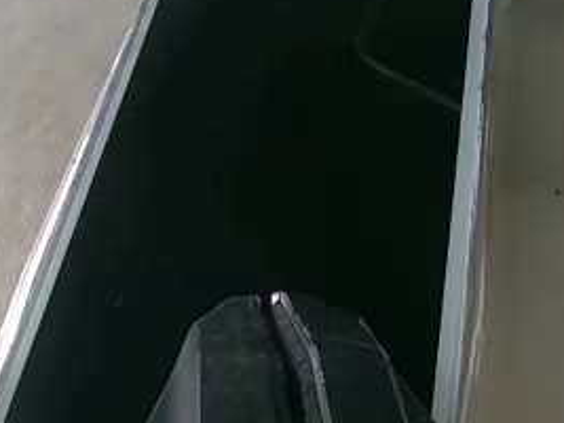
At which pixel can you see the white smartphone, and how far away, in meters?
[275,170], 0.124 meters

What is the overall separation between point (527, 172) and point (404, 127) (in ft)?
0.07

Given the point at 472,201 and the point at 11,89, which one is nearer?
the point at 472,201

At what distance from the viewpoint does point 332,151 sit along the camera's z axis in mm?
124

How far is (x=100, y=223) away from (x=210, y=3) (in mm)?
47

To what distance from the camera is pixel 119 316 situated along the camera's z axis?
0.11 m

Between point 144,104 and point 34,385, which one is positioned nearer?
point 34,385

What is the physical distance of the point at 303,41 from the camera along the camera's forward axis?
136 millimetres

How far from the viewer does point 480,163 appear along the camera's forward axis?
0.12m

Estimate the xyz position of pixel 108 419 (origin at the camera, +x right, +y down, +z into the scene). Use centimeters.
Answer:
(-2.1, 2.5, 9.9)

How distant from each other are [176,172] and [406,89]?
0.04 meters

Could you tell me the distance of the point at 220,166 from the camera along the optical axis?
4.90 inches

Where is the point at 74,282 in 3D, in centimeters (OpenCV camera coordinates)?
(-2.8, 1.0, 11.1)

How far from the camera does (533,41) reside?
14.3 centimetres

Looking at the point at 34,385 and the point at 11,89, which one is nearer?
the point at 34,385

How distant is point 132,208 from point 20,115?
0.04 metres

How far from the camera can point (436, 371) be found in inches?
4.00

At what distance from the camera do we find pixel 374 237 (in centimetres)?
11.5
